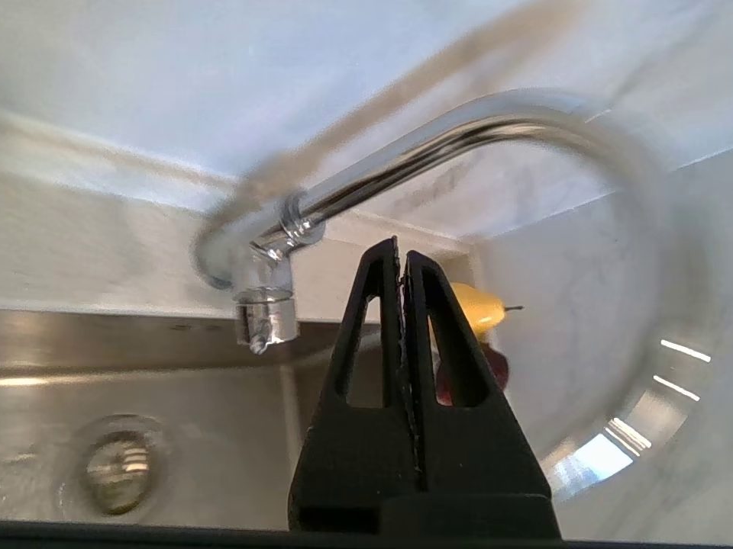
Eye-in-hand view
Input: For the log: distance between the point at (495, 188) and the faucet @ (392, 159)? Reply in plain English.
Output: ~0.236 m
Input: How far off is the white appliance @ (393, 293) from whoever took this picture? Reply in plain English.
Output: There isn't a white appliance in this view.
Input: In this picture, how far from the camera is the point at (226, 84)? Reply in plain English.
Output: Approximately 0.311 m.
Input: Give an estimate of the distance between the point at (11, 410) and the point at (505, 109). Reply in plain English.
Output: 0.508 m or so.
